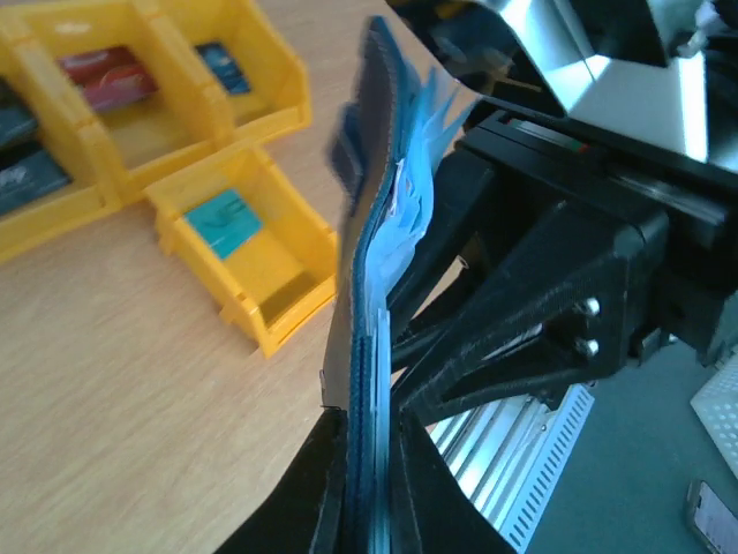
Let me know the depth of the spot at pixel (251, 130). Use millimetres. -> ~484 mm
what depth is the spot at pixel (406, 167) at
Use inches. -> ~4.2 in
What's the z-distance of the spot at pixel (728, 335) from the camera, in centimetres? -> ~13.0 cm
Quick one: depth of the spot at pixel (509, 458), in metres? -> ~0.537 m
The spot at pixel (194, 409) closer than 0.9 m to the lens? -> yep
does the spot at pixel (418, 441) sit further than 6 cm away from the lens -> yep
